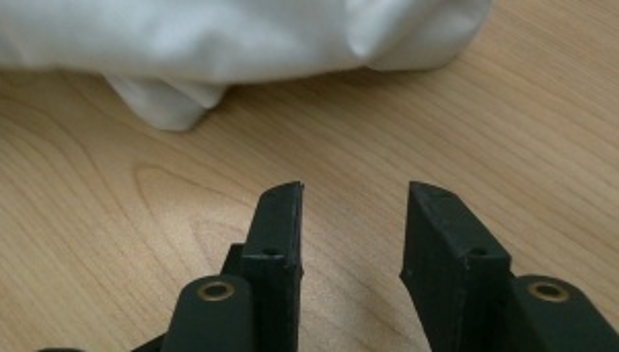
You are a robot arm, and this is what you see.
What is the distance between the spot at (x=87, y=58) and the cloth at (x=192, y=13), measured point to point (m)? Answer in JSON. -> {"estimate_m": 0.03}
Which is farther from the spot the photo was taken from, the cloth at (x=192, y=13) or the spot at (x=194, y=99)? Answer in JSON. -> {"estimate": "spot at (x=194, y=99)"}
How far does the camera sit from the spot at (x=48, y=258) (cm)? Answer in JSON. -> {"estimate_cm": 12}
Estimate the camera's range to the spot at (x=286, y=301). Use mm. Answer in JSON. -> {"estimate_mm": 71}
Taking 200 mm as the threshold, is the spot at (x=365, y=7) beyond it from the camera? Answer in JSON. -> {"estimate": false}
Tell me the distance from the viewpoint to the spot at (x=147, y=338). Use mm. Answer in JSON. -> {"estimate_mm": 115}
